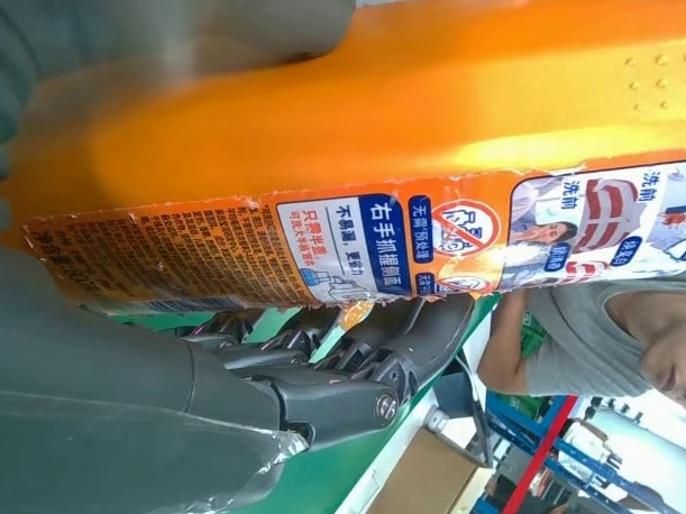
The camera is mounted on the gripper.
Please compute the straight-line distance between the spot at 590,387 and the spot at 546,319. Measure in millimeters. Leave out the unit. 142
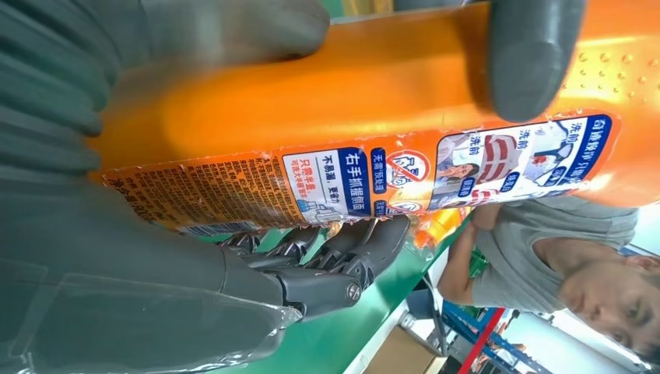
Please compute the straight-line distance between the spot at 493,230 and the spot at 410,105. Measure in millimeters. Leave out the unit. 834
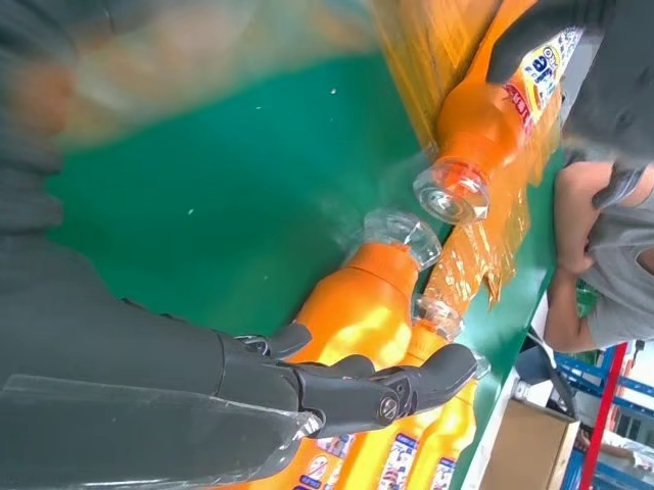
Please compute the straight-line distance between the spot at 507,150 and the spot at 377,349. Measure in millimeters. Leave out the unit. 209
